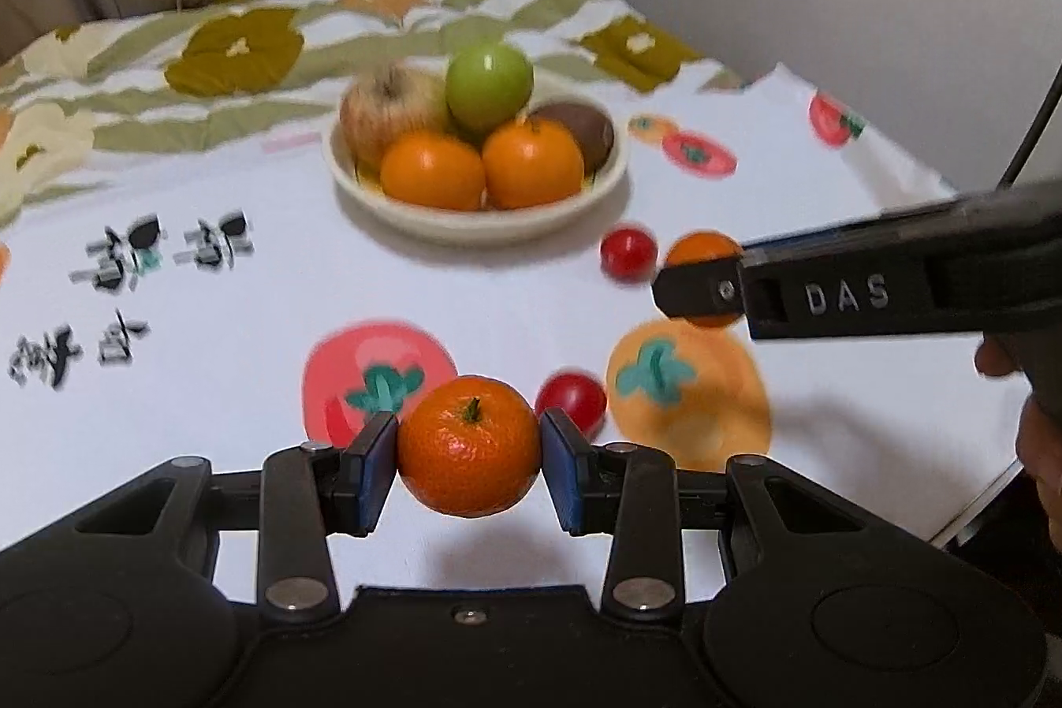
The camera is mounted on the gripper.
<question>From this vantage point, how far off is the green apple?</question>
<answer>0.329 metres.</answer>
<question>How wide is the green apple, for grasping purposes?</question>
<answer>0.051 metres.</answer>
<question>depth of the bowl</question>
<answer>0.313 metres.</answer>
